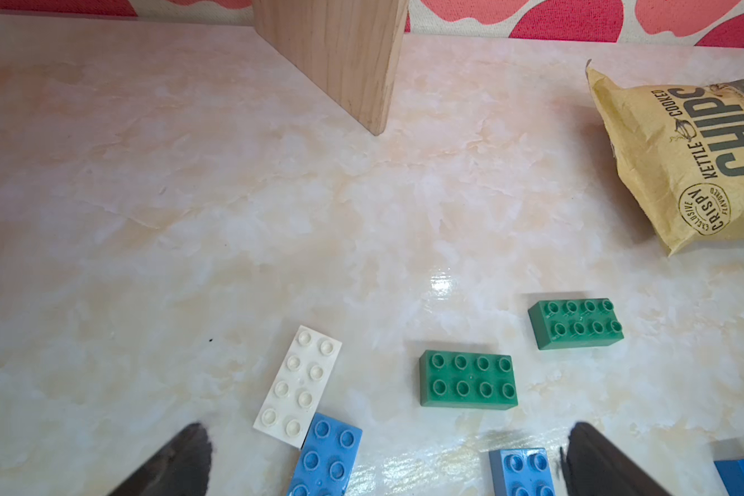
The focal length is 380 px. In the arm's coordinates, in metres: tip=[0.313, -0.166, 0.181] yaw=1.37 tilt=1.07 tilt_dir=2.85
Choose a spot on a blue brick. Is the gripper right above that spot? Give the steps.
Blue brick: pixel (316, 488)
Where the gripper would land: (349, 471)
Gap right in the image ≈ -0.018 m
Gap up in the image ≈ -0.008 m
Image right, in the arm's axes = (cos(yaw), sin(yaw)) = (cos(1.37), sin(1.37)) = (0.199, 0.980)
Image up, in the arm's axes = (-sin(yaw), cos(yaw)) = (-0.980, 0.199)
Move = gap right * image right + gap up * image up = -0.018 * (0.199, 0.980) + (-0.008) * (-0.980, 0.199) = (0.004, -0.019) m
New position = tip + move = (0.313, -0.166) + (0.004, -0.019) = (0.317, -0.185) m
Distance to move = sqrt(0.004^2 + (-0.019)^2) = 0.019 m
Lined up (within 0.02 m)? 0.019 < 0.02, so yes
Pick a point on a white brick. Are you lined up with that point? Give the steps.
White brick: pixel (299, 387)
Where the gripper would land: (349, 471)
Gap right in the image ≈ -0.034 m
Gap up in the image ≈ 0.042 m
Image right, in the arm's axes = (cos(yaw), sin(yaw)) = (cos(1.37), sin(1.37)) = (0.199, 0.980)
Image up, in the arm's axes = (-sin(yaw), cos(yaw)) = (-0.980, 0.199)
Move = gap right * image right + gap up * image up = -0.034 * (0.199, 0.980) + 0.042 * (-0.980, 0.199) = (-0.048, -0.025) m
New position = tip + move = (0.313, -0.166) + (-0.048, -0.025) = (0.265, -0.191) m
Distance to move = sqrt((-0.048)^2 + (-0.025)^2) = 0.054 m
Lined up (within 0.02 m)? 0.054 >= 0.02, so no
